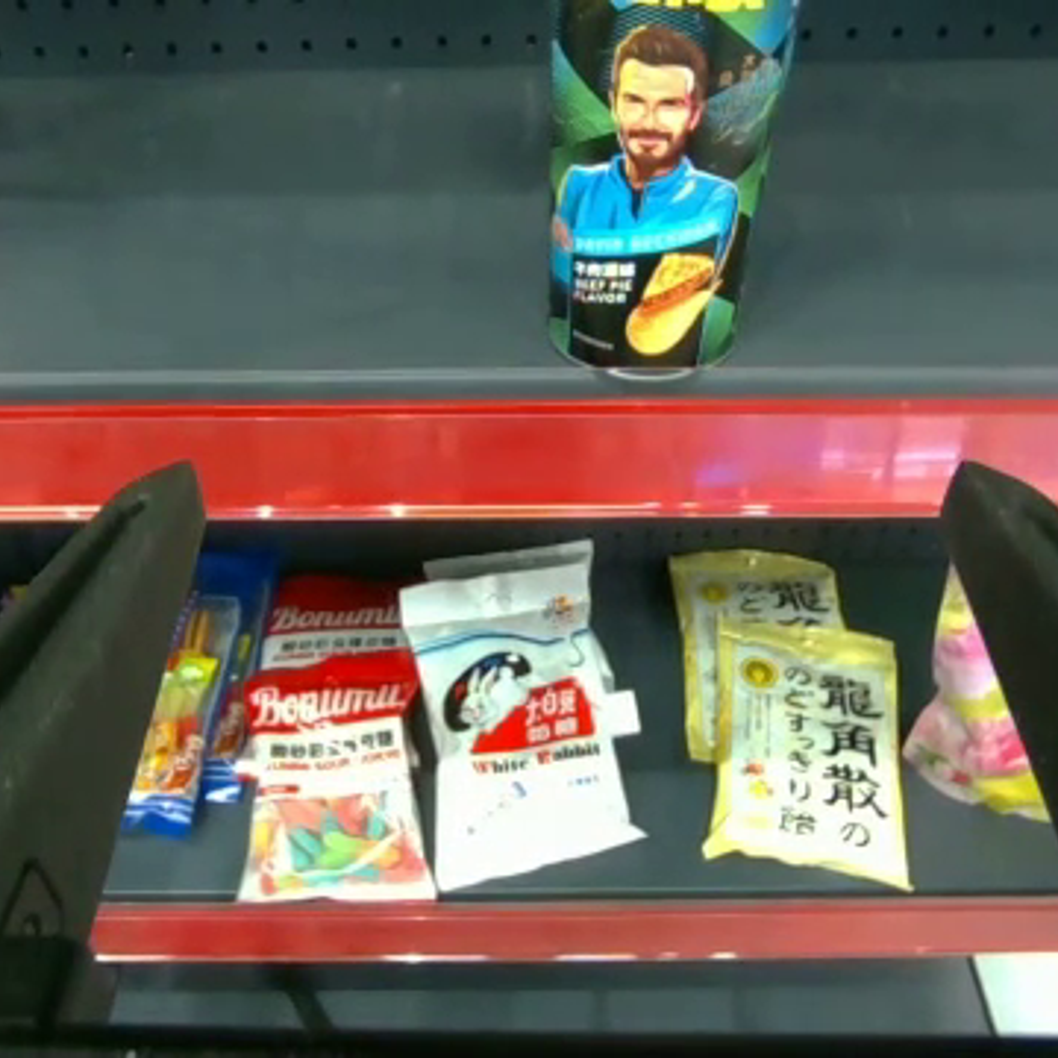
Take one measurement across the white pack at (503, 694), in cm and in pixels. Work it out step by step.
Physical span ≈ 20.7 cm
Edges: (479, 581), (541, 865)
Span in the image = √((541 - 479)² + (865 - 581)²) = 291 px
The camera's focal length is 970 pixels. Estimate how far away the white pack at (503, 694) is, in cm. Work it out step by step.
Distance = focal length · physical span / span in the image = 970 · 20.7 / 291 = 69.0 cm
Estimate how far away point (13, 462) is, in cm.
31.7
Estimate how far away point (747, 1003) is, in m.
0.951
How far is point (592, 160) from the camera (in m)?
0.276
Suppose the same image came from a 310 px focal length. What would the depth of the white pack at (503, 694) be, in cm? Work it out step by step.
Distance = focal length · physical span / span in the image = 310 · 20.7 / 291 = 22.1 cm
